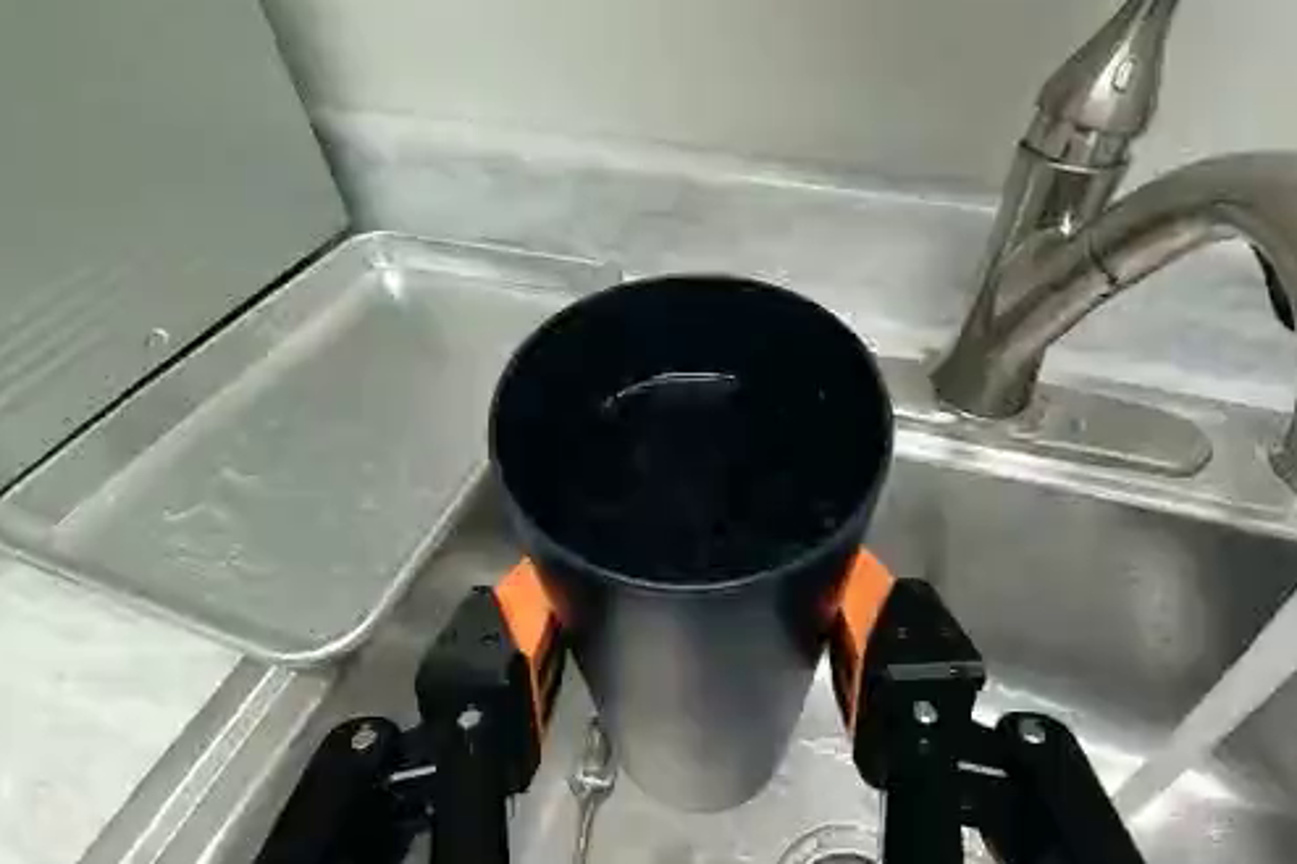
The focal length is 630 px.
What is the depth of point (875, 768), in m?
0.13
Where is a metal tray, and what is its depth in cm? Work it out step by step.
Position in the image: (261, 497)
Edges: (141, 600), (575, 260)
Size in pixels = √((575 − 141)² + (600 − 260)²) = 551 px
Actual size ≈ 32.3 cm
Depth = focal length × actual size / size in pixels = 630 × 32.3 / 551 = 36.9 cm
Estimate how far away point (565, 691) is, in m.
0.46
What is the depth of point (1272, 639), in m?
0.16
